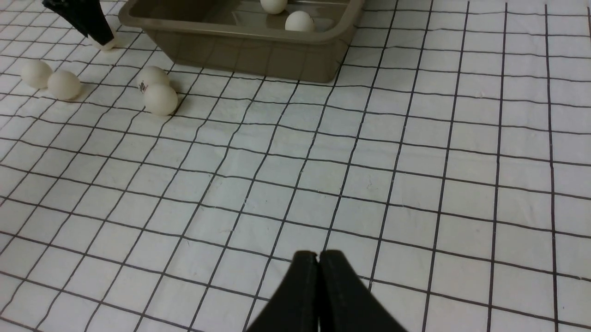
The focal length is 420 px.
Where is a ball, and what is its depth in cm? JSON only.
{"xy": [35, 70], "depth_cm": 59.6}
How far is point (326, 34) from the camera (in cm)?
44.1
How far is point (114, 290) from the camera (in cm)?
39.8
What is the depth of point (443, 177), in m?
0.420
